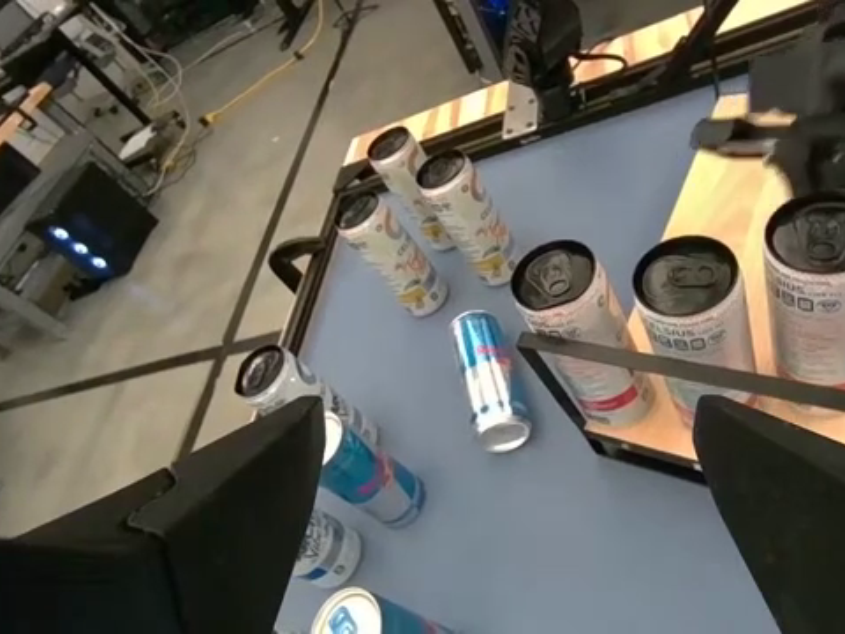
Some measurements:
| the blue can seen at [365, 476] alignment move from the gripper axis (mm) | 85 left, 214 down |
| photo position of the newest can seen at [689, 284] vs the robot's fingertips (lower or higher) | higher |
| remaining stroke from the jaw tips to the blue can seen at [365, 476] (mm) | 287 |
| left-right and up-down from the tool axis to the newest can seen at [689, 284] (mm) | 111 right, 28 down |
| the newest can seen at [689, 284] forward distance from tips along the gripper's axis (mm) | 192 |
